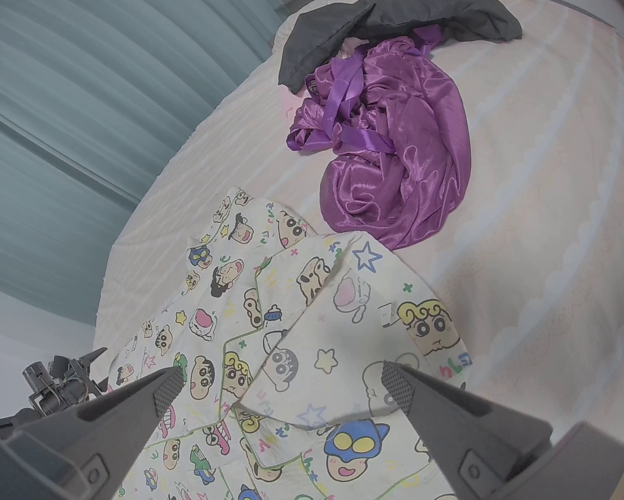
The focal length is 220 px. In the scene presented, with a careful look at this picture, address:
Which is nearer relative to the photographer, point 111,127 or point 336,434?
point 336,434

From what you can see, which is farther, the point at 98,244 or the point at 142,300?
the point at 98,244

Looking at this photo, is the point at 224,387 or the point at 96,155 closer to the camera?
the point at 224,387

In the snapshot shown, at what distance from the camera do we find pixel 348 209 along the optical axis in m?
0.192

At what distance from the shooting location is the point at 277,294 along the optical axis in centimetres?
21.8

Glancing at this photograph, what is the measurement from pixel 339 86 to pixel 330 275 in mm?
229

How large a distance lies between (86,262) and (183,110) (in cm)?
142.6

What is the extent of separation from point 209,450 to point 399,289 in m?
0.259

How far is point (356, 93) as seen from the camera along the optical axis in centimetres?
23.2

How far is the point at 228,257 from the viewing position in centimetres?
28.4

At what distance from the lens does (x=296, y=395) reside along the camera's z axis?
0.169 meters

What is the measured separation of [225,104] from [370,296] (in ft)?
3.312

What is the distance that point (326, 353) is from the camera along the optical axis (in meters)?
0.174

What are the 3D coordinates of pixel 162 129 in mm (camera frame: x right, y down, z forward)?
(-881, -753, 1020)

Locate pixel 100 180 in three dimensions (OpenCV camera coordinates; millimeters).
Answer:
(-1339, -480, 949)

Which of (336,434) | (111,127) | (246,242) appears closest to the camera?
(336,434)

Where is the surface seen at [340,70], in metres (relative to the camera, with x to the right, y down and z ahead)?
(0.044, -0.227, 0.232)

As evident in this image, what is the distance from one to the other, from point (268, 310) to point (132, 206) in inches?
62.26

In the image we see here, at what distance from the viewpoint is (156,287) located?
0.396 meters

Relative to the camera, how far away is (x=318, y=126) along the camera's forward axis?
275 millimetres

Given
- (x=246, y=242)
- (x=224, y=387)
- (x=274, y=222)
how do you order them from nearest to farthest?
(x=224, y=387)
(x=274, y=222)
(x=246, y=242)

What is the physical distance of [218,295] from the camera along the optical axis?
26.9 cm

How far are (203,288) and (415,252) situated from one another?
0.276m
